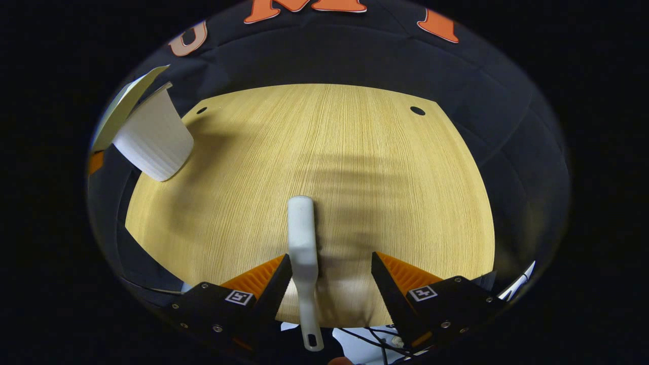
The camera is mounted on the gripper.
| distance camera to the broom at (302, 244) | 18.3 cm |
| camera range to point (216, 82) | 44.4 cm |
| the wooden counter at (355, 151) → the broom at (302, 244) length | 21.2 cm |
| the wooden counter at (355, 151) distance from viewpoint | 30.1 cm |
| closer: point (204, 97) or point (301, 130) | point (301, 130) |
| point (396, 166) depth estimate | 28.2 cm |
